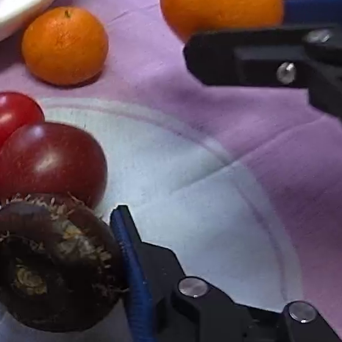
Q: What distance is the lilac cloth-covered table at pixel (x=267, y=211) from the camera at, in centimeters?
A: About 16.8 centimeters.
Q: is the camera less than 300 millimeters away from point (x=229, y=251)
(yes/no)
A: Yes.
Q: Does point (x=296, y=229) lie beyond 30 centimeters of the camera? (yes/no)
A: No.
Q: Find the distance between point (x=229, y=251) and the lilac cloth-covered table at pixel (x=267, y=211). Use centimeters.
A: About 2.8 centimeters.
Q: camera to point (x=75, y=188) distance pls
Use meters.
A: About 0.120 meters.
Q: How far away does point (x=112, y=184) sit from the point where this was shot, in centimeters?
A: About 15.7 centimeters.
